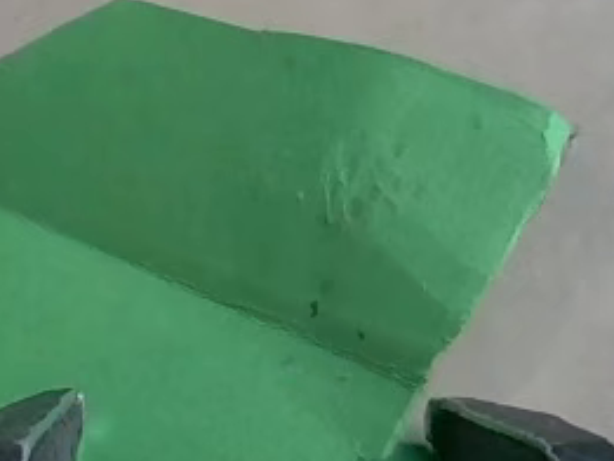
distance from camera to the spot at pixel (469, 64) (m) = 0.142
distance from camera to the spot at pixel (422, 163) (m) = 0.120
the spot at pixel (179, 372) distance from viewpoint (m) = 0.112
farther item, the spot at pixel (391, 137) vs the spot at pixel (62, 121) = spot at pixel (62, 121)
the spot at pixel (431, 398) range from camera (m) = 0.104
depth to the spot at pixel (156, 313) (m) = 0.120
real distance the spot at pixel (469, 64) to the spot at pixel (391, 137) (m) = 0.026
